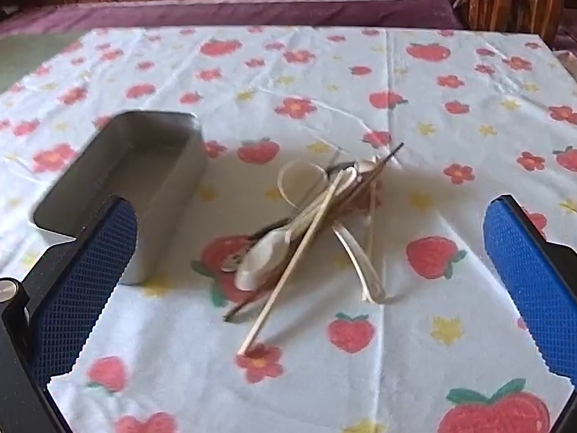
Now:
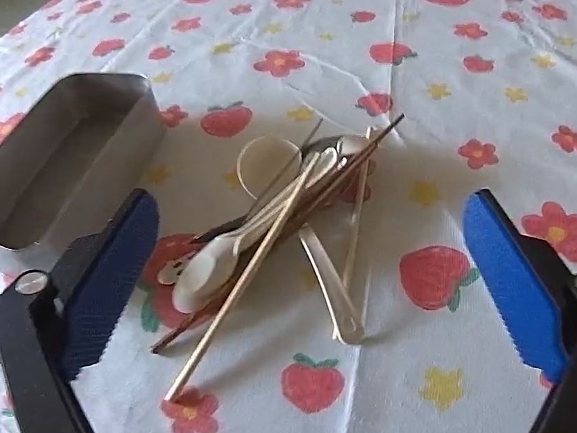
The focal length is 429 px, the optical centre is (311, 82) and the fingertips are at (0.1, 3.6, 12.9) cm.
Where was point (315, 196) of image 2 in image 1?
[341, 202]
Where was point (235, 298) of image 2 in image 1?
[289, 276]
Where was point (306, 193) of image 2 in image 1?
[335, 200]
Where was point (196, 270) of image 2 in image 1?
[258, 255]
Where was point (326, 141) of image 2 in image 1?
[345, 164]
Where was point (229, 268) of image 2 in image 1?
[281, 254]
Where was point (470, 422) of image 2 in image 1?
[470, 353]
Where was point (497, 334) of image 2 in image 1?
[482, 293]
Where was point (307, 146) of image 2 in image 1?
[330, 168]
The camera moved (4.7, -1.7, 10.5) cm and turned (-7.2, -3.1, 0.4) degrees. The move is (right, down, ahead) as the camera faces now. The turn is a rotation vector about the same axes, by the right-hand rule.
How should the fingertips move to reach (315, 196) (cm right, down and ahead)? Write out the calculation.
Match in image 1: (341, 202)
Lens distortion: small
With the camera's turn undone = (341, 202) rotated by (7.2, 3.1, -0.4) degrees = (364, 146)
Parallax in y = 146 - 196 = -50 px
Pixels from centre = 146 - 82 = 64 px
Depth = (focal length × move down - pixels from centre × move ahead) / parallax = (429 × (-1.7) - 64 × 10.5) / (-50) = (-729.3 - 672) / (-50) = -1401.3 / (-50) = 28.0 cm
Right of the camera ≈ 0.3 cm
Down from the camera ≈ 7.7 cm
Offset = (right, down, depth) - fingertips = (0.3, 7.7, 28.0) - (0.1, 3.6, 12.9) = (0.2, 4.1, 15.1) cm
Between the fingers? no
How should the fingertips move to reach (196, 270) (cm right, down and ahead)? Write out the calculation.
Match in image 1: (258, 255)
Lens distortion: too large to triangulate
Estimated depth ≈ 24.3 cm
Right of the camera ≈ -7.2 cm
Down from the camera ≈ 11.8 cm
Offset = (right, down, depth) - fingertips = (-7.2, 11.8, 24.3) - (0.1, 3.6, 12.9) = (-7.3, 8.2, 11.4) cm
Between the fingers? no
